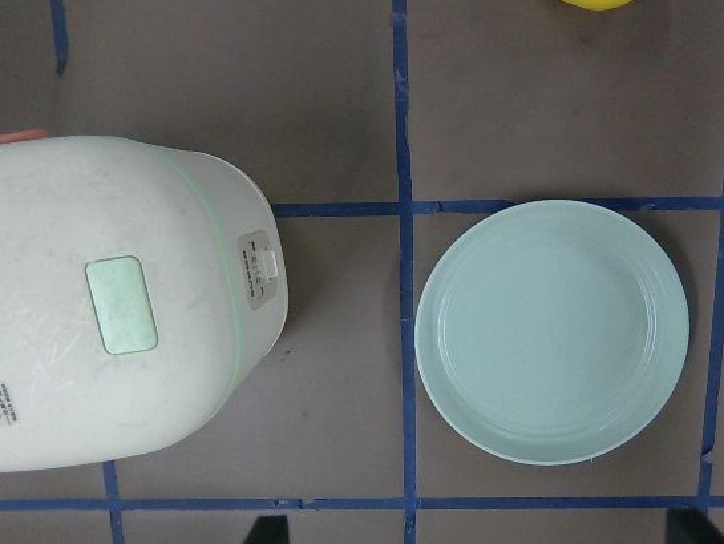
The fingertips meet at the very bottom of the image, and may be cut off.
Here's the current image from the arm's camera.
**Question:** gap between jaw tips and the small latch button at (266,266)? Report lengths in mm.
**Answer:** I estimate 266 mm.

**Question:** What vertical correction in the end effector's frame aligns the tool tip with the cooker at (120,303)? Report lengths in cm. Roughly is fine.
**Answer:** It's 5 cm up.

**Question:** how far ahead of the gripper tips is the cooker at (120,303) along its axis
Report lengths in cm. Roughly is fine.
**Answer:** About 13 cm, forward only.

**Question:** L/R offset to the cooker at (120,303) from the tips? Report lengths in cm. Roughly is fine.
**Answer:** Should be 16 cm to the left.

